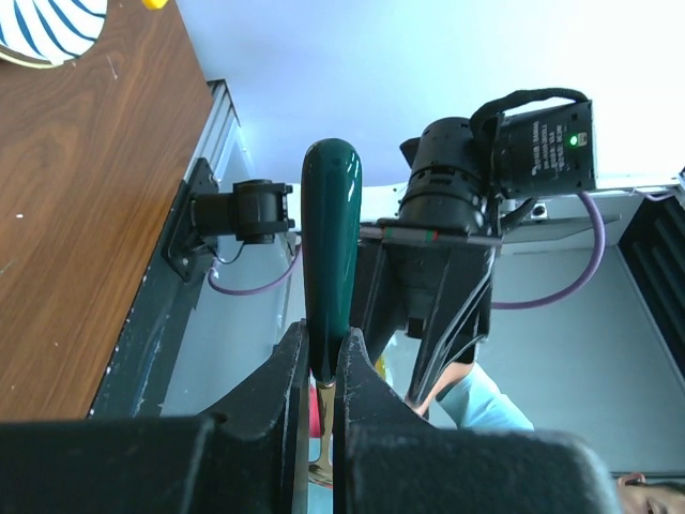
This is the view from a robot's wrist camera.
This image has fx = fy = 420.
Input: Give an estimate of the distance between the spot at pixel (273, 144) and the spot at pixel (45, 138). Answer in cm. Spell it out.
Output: fifty-four centimetres
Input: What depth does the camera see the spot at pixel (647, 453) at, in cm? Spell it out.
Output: two hundred twenty-two centimetres
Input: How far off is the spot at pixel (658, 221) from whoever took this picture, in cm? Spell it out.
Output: two hundred fifty-eight centimetres
